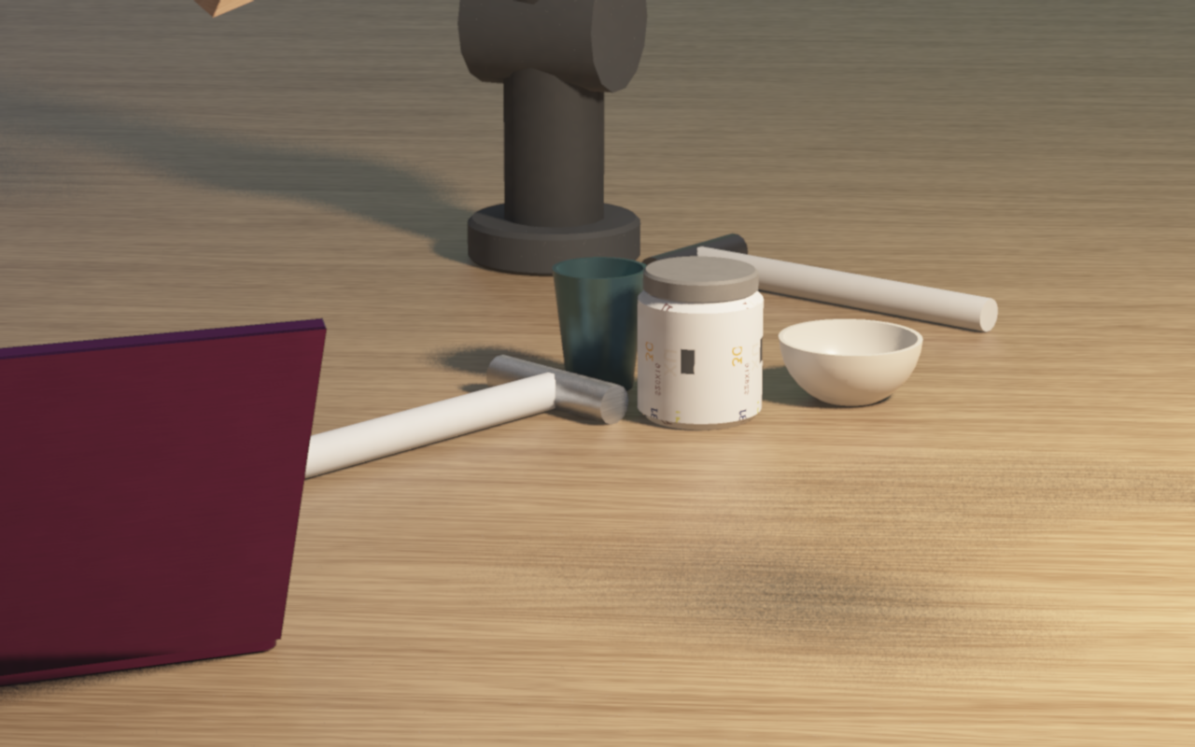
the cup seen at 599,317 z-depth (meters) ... 2.02
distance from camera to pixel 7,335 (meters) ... 2.19
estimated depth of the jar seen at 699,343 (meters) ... 1.94
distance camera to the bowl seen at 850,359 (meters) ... 1.98
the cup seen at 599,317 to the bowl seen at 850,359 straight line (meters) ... 0.18
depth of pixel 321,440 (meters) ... 1.85
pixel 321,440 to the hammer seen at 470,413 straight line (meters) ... 0.12
